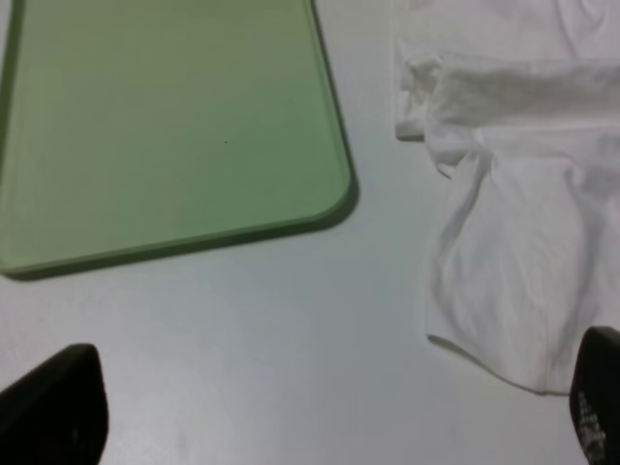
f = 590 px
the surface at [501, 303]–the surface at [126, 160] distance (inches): 11
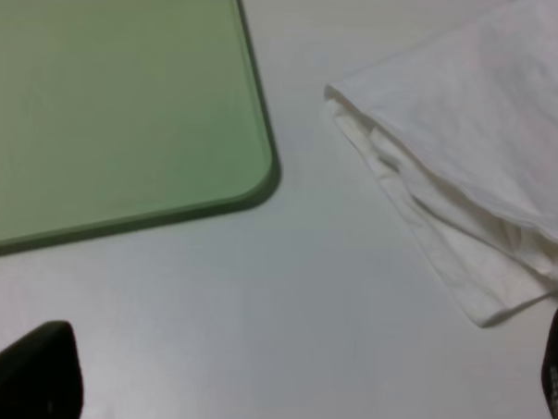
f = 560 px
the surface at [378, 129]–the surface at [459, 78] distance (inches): 3
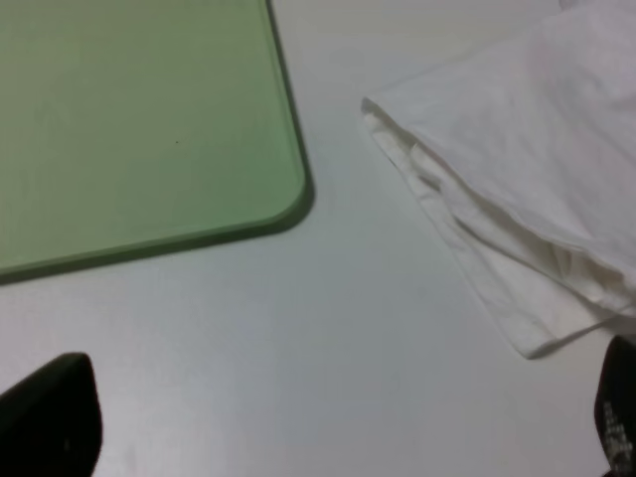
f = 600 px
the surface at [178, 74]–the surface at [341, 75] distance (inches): 5
